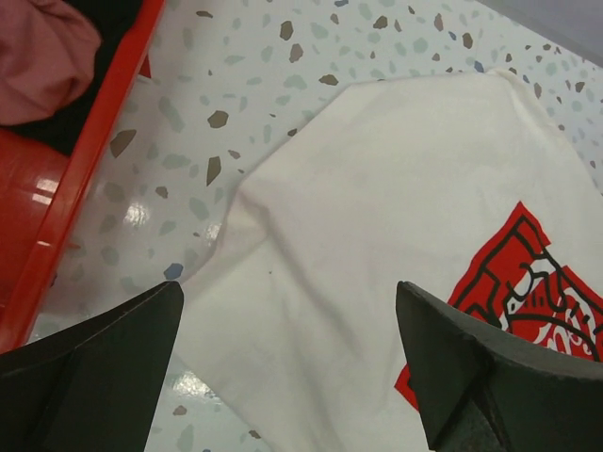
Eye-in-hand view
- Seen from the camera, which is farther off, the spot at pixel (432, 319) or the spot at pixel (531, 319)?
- the spot at pixel (531, 319)
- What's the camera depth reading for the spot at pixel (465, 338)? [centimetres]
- 8.7 centimeters
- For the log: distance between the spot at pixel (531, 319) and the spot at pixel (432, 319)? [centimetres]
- 37.8 centimeters
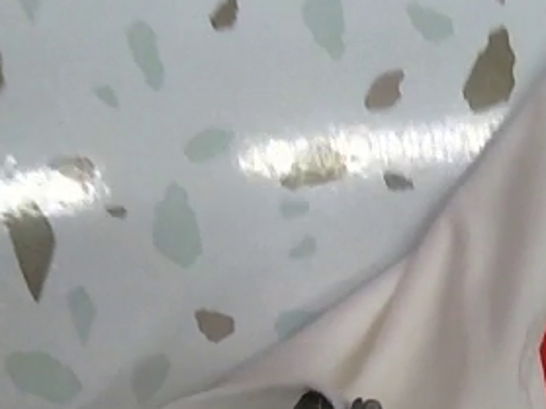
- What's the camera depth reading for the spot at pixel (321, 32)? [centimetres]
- 21.8 centimeters
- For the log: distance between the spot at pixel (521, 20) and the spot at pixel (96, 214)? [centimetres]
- 13.2 centimeters
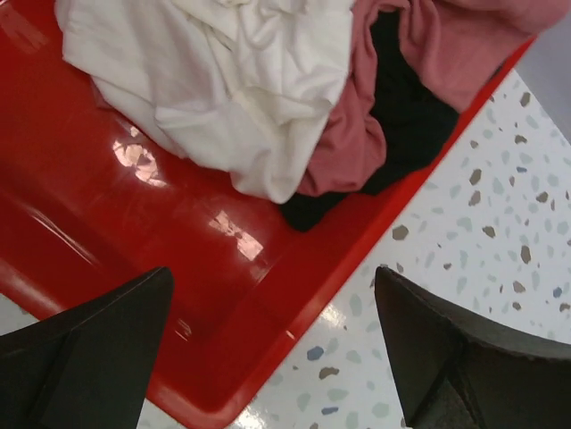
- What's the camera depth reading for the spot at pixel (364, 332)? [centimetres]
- 31.4 centimeters
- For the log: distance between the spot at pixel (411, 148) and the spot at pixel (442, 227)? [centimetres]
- 14.1 centimeters
